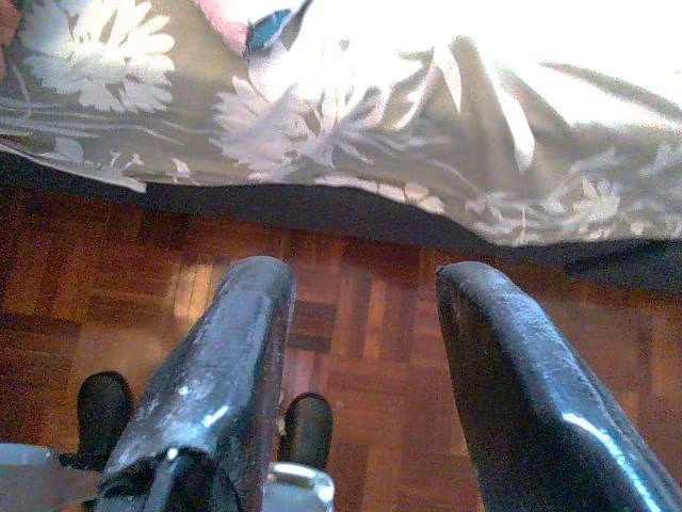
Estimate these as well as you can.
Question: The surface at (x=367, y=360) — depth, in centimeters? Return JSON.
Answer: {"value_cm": 68.7}

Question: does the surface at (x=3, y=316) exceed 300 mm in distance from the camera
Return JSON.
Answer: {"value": true}

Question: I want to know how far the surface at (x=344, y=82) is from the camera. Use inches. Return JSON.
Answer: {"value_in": 11.4}

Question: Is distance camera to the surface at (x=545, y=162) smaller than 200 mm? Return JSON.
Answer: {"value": false}

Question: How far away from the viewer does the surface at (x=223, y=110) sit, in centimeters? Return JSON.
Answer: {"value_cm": 30.7}

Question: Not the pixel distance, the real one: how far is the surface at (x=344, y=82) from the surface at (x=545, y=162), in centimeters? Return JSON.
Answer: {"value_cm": 16.8}

